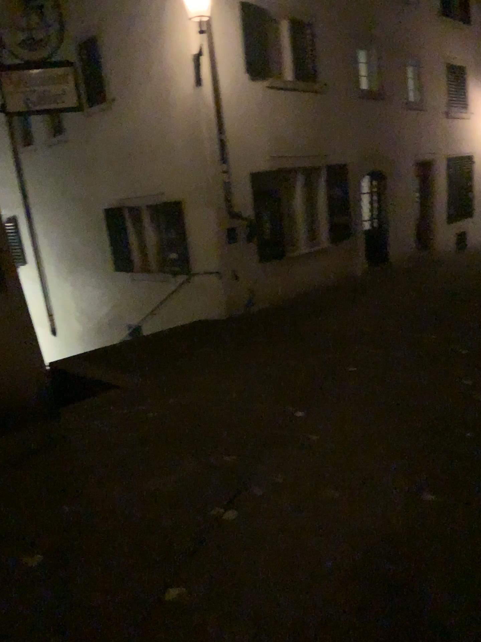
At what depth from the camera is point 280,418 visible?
4.80 m

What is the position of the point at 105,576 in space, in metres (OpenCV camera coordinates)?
(-0.67, 1.31, 2.64)

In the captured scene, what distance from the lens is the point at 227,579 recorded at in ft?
8.46

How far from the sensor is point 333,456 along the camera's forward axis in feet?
12.8

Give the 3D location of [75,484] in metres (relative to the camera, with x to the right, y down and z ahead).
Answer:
(-1.14, 1.18, 3.69)

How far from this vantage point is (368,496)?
324 centimetres

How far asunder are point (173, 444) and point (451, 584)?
8.31 ft

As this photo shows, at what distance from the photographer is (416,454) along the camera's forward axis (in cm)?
377

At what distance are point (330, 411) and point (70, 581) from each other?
282cm

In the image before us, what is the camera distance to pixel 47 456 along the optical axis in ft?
13.8

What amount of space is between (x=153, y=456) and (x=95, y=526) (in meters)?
1.06

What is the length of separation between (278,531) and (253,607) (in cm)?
63

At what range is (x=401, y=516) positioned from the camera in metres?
2.96

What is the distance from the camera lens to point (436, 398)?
476cm

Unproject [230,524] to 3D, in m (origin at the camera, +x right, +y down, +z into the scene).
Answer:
(-0.05, 1.22, 3.09)

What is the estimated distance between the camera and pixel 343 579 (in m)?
2.46
